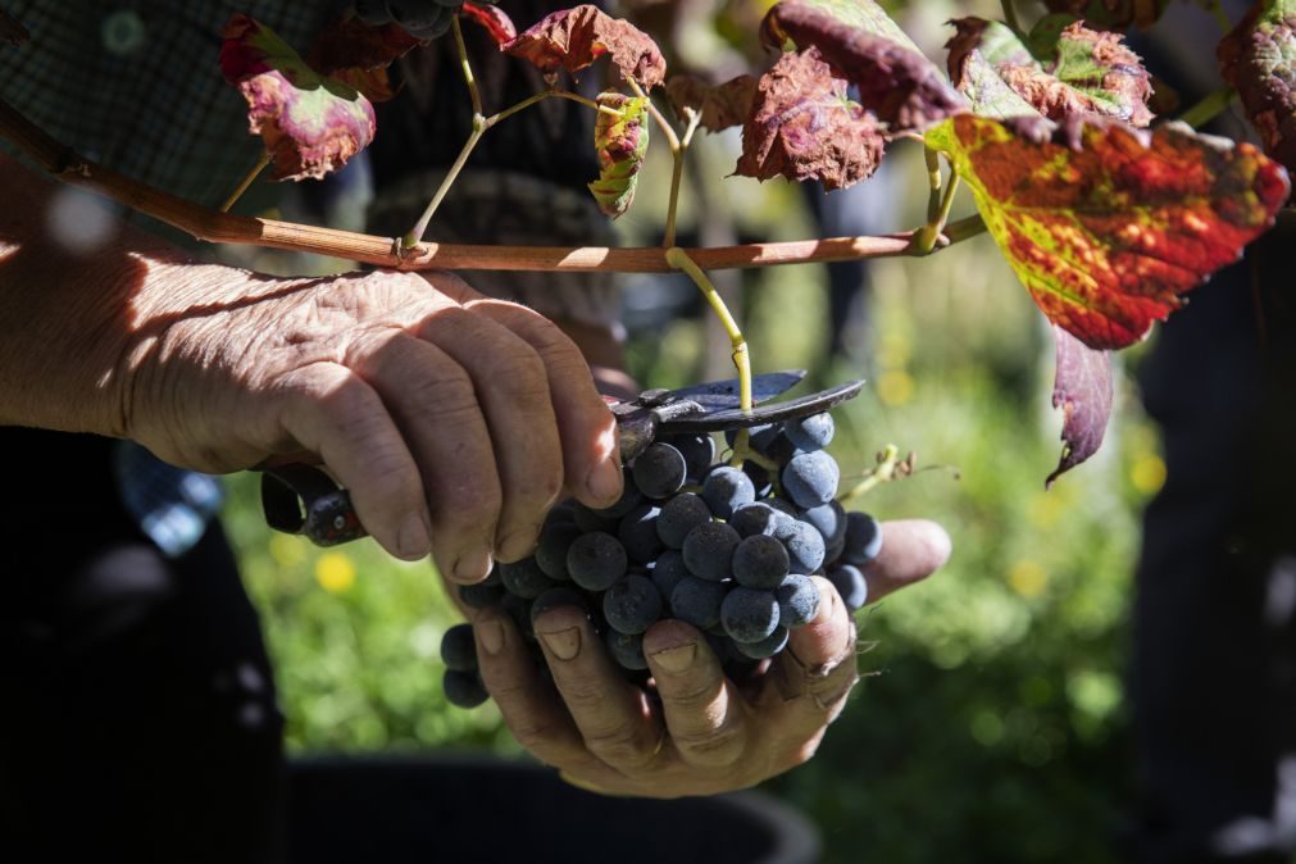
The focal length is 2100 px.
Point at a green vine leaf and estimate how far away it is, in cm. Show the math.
Pixel: (1051, 81)
Opposite edges: (950, 57), (1150, 89)
Size in the image = √((1150 - 950)² + (89 - 57)²) = 203 px
Actual size ≈ 5.9 cm
Distance from the camera = focal length · actual size / size in the image = 2100 · 5.9 / 203 = 61.0 cm
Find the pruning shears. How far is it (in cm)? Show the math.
Pixel: (633, 426)
Opposite edges: (265, 514), (862, 385)
Size in the image = √((862 - 265)² + (514 - 385)²) = 611 px
Actual size ≈ 18.7 cm
Distance from the camera = focal length · actual size / size in the image = 2100 · 18.7 / 611 = 64.3 cm
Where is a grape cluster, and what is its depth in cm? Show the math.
Pixel: (691, 553)
Opposite edges: (446, 635), (865, 514)
Size in the image = √((865 - 446)² + (635 - 514)²) = 436 px
Actual size ≈ 13.9 cm
Distance from the camera = focal length · actual size / size in the image = 2100 · 13.9 / 436 = 66.9 cm
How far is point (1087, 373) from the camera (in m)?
0.62
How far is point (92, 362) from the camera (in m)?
0.67
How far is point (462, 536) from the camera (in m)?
0.60
